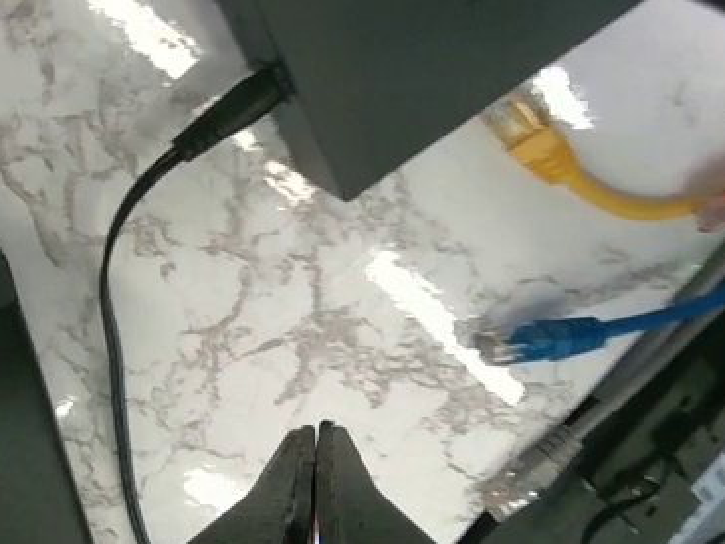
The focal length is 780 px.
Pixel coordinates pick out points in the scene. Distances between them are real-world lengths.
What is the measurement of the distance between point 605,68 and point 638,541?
0.218m

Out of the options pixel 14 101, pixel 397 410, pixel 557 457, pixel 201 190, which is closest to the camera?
pixel 14 101

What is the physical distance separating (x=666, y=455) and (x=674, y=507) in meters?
0.044

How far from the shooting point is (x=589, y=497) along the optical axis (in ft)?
1.050

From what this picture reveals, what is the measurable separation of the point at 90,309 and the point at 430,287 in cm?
10.1

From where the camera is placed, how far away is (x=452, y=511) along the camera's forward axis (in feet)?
0.931

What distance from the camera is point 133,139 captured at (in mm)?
175

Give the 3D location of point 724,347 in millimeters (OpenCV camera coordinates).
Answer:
(142, 30, 310)

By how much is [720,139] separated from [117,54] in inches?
8.21

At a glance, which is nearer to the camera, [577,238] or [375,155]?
[375,155]

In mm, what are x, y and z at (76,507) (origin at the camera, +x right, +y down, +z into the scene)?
(-61, 50, 159)

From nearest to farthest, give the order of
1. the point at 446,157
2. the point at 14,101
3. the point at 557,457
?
1. the point at 14,101
2. the point at 446,157
3. the point at 557,457

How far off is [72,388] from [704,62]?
0.715 feet

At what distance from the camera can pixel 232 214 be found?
194 mm

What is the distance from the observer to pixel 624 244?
10.86 inches

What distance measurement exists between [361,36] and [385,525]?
4.24 inches

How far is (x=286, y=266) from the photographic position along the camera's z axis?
0.682ft

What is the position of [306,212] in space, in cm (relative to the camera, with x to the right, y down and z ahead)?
(-1.5, -1.5, 20.5)

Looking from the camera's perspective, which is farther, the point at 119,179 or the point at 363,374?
the point at 363,374

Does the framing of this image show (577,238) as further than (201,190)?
Yes

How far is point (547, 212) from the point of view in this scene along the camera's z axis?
9.85 inches

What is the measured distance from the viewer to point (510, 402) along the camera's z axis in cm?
27.7

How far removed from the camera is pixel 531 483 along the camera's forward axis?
28.6 centimetres
